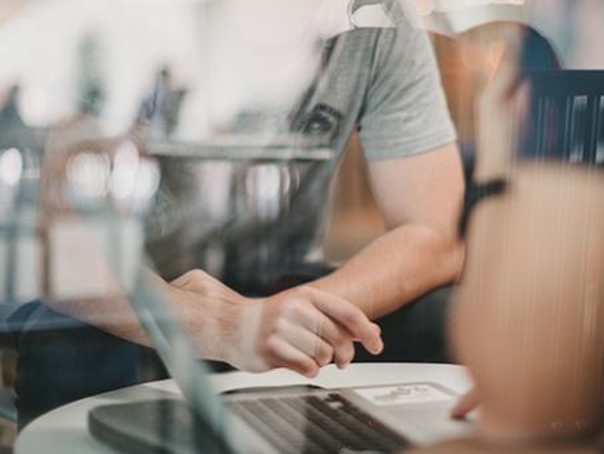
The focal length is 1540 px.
**what depth is the dark trousers at
[meters] A rough figure will do. Leave out the unit.**
2.3

